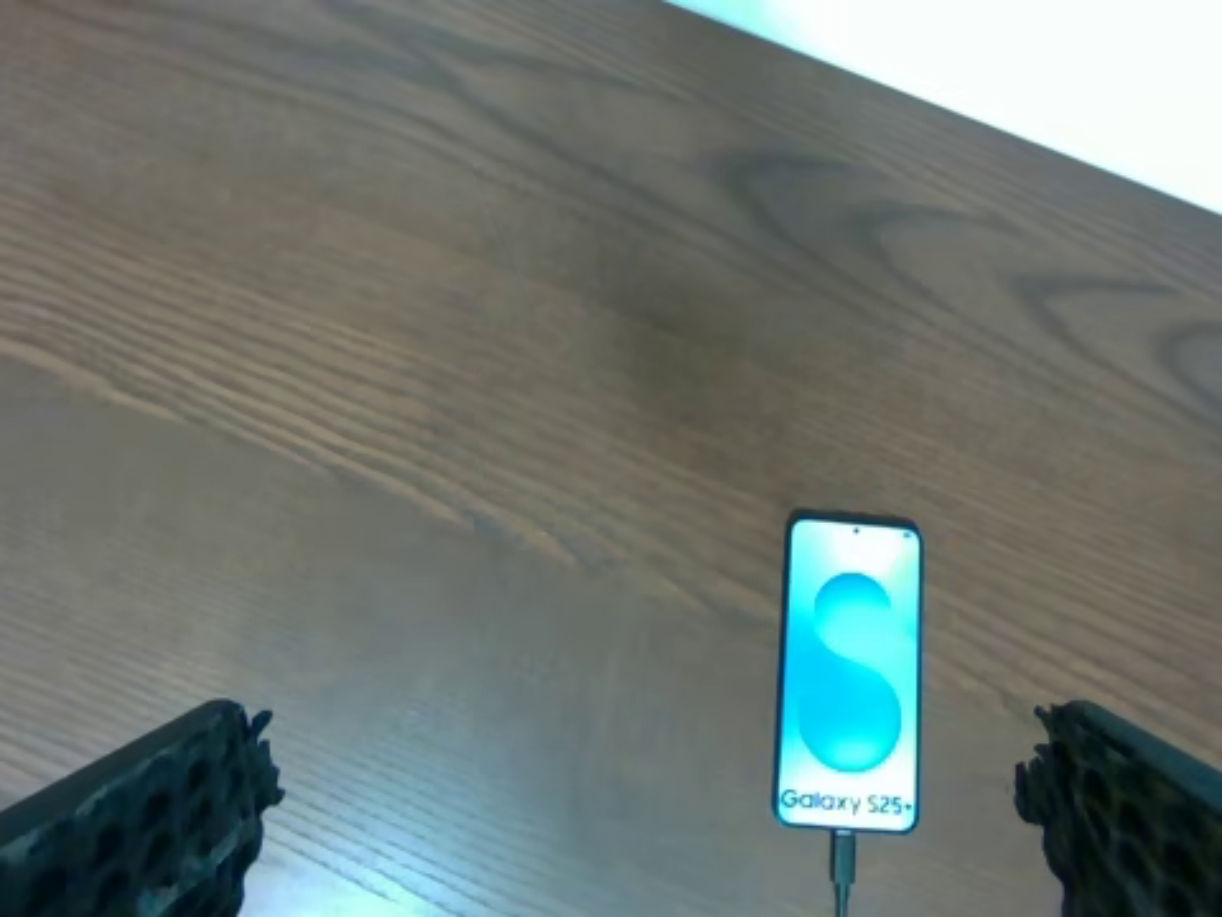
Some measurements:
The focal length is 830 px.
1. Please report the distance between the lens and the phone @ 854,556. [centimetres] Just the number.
44.6
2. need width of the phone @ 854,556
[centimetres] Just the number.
7.4
